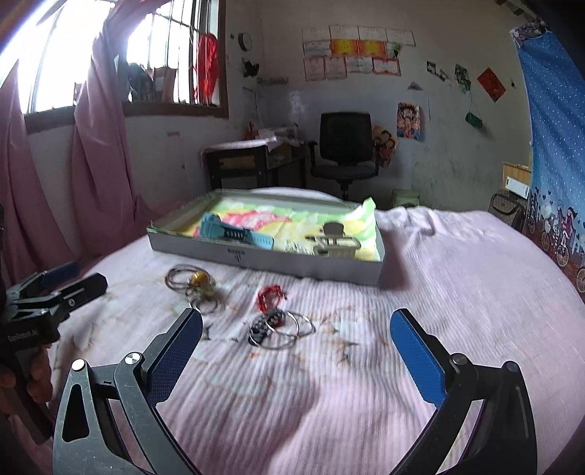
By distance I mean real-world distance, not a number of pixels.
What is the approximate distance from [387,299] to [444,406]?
0.20 meters

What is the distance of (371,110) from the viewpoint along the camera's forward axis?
69.29 inches

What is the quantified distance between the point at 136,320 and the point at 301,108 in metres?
2.25

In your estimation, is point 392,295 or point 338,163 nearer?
point 392,295

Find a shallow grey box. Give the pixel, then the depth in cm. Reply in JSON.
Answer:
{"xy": [267, 261], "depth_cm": 27.3}

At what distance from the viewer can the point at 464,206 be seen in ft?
6.11

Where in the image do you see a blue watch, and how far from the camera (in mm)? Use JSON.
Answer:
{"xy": [234, 232], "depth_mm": 320}

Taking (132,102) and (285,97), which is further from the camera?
(285,97)

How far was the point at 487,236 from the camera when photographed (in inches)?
15.21

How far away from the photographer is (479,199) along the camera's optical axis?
69.63 inches

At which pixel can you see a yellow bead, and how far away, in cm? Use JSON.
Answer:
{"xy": [194, 280], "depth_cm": 22.3}

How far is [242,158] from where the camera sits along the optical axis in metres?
1.12

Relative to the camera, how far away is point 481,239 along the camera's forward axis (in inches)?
14.81

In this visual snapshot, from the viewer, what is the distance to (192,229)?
1.256 feet

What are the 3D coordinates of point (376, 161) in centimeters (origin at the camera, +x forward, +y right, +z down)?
(165.7, 67.4, -69.7)

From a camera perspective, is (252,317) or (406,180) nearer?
(252,317)

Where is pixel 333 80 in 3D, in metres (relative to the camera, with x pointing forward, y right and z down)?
(1.715, 0.377, -1.606)

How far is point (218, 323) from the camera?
19.3cm

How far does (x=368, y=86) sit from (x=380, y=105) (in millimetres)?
223

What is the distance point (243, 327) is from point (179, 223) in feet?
0.91

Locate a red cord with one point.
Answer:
[271,294]
